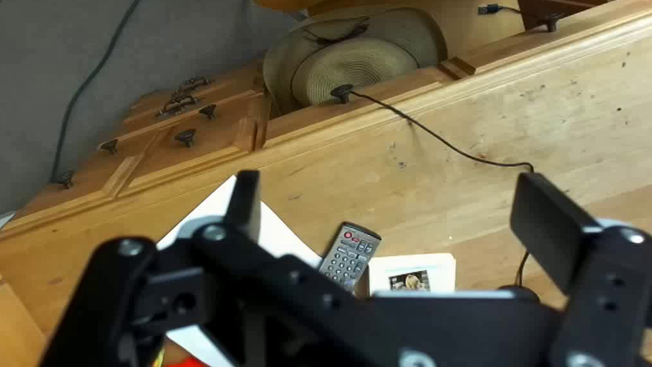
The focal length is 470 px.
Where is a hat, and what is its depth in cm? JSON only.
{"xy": [357, 45], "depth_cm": 74.6}
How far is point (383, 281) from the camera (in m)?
0.581
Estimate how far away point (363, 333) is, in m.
0.075
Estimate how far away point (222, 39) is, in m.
1.217
